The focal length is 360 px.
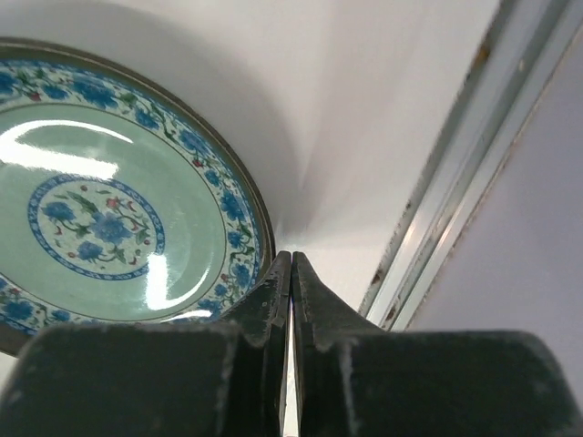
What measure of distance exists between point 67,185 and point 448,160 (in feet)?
0.53

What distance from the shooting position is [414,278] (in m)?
0.24

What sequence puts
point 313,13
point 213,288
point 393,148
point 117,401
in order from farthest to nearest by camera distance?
point 213,288 → point 393,148 → point 313,13 → point 117,401

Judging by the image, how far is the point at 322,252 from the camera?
165mm

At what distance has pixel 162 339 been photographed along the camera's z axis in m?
0.03

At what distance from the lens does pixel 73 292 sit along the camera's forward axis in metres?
0.16

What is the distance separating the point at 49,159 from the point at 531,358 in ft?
0.51

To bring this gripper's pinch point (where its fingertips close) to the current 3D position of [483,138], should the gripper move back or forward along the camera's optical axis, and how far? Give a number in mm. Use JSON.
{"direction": "forward", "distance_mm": 35}

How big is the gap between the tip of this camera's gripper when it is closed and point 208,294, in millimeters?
45

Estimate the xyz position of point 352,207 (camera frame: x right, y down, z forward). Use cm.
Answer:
(2.5, -0.5, 15.3)

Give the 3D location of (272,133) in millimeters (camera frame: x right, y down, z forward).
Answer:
(-8, -32, 134)

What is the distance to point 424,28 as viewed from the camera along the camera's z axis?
0.386ft

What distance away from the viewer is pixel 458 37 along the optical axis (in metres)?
0.12

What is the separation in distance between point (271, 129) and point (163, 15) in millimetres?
50

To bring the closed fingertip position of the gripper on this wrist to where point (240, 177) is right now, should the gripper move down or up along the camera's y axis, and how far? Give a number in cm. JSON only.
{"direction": "up", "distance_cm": 3.2}

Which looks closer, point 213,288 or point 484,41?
point 484,41

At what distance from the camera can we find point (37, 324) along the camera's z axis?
0.17 meters

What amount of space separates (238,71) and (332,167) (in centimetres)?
5.0

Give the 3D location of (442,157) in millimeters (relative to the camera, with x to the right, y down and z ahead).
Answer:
(67, -28, 160)

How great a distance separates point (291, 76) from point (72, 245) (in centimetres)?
11.6

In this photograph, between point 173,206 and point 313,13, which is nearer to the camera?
point 313,13

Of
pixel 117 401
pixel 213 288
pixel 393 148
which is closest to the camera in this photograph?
pixel 117 401

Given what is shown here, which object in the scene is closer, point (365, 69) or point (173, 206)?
point (365, 69)

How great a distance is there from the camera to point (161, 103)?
0.12m

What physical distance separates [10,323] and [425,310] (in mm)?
240

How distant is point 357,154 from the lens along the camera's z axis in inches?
5.52

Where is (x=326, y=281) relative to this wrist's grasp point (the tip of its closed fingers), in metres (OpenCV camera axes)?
(0.018, 0.014, 0.025)
